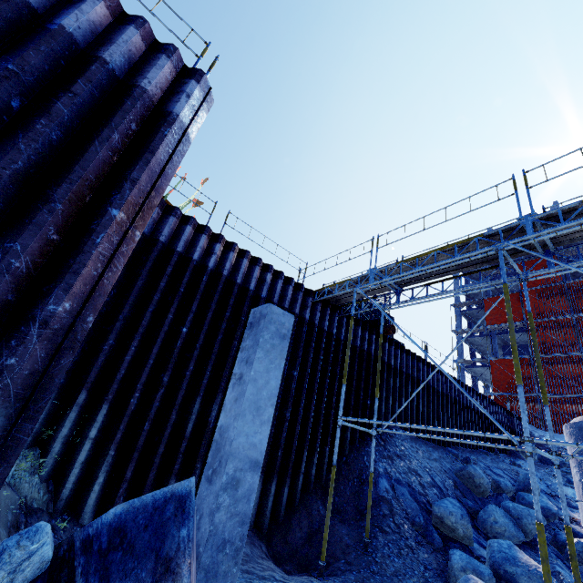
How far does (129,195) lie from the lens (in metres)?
3.76

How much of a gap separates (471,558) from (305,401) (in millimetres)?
5425

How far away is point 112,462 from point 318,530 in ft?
18.9

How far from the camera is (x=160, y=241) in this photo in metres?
7.94

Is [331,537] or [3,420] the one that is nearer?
[3,420]

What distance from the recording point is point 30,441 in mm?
5492

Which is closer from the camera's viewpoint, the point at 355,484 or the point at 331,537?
the point at 331,537

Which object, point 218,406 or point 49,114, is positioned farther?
point 218,406

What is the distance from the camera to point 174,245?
8.23 m

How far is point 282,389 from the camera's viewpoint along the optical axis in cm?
951

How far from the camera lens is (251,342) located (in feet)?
16.6

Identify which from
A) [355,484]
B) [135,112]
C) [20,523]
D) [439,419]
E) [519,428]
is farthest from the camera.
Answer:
[519,428]

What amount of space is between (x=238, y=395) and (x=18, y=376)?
2.70 m

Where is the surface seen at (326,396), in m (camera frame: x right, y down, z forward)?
(1.28, 3.84, 10.64)

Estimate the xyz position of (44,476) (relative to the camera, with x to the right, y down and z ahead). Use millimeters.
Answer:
(-4656, 3490, 5488)

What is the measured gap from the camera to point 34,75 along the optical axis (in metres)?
3.44

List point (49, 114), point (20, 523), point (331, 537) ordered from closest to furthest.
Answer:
point (49, 114) → point (20, 523) → point (331, 537)

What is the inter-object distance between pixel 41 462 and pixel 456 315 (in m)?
45.4

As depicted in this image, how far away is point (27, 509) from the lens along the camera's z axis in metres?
5.07

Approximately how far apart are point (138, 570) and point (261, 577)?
5.38m

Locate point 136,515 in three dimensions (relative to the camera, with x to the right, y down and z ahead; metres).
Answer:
(-1.07, 1.55, 2.02)

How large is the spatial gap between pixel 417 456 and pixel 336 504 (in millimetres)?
4382

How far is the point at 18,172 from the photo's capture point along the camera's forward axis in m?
3.11
